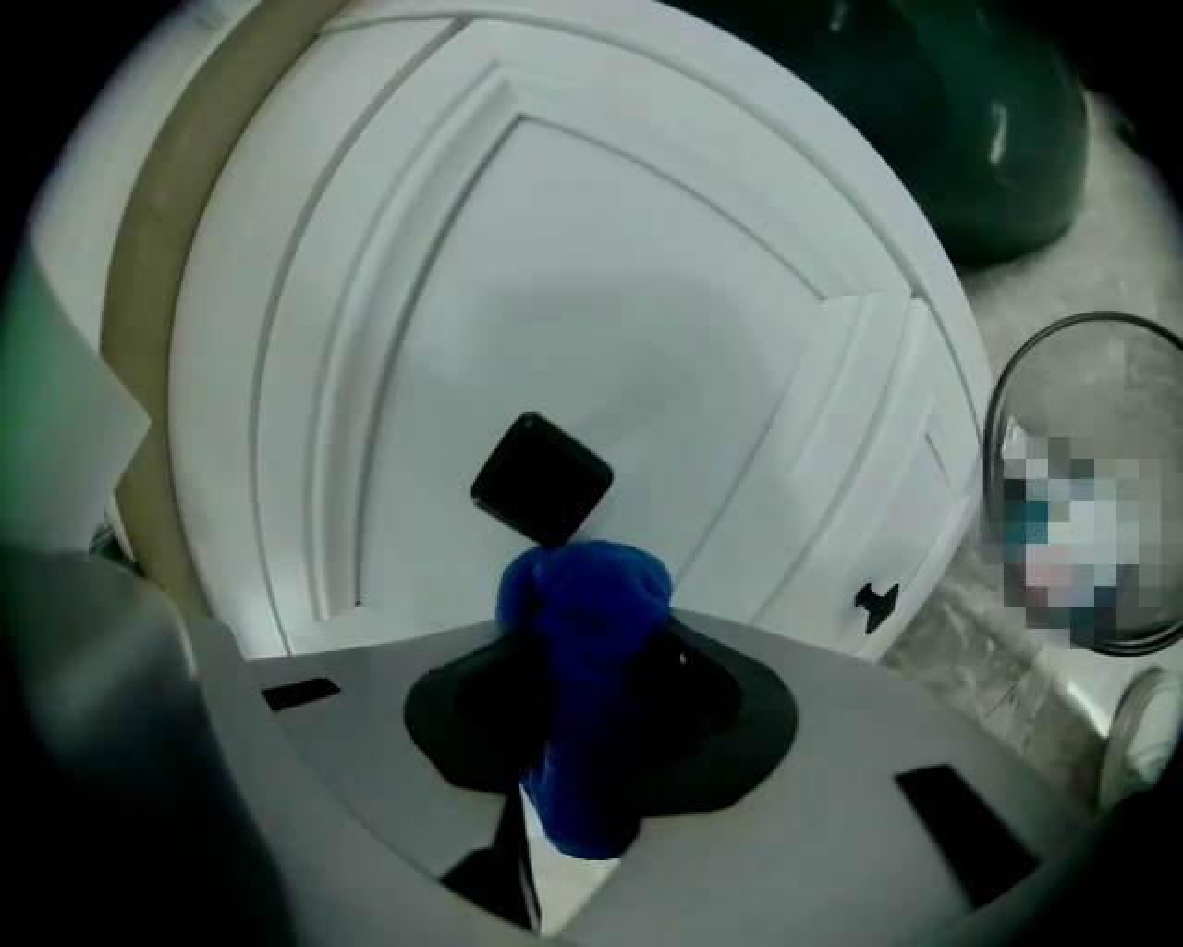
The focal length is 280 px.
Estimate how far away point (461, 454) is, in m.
0.083
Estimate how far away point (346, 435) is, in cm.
7.1
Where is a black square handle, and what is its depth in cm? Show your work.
Location: (542, 476)
Endpoints: (494, 450), (587, 515)
Apparent size = sqrt((587 - 494)^2 + (515 - 450)^2) = 113 px
Real size: about 3.0 cm
Distance = focal length * real size / apparent size = 280 * 3.0 / 113 = 7.4 cm
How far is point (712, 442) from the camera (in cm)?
9.1
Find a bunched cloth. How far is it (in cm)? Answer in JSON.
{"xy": [581, 609], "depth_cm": 8.5}
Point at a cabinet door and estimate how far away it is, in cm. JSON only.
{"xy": [609, 298], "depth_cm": 7.4}
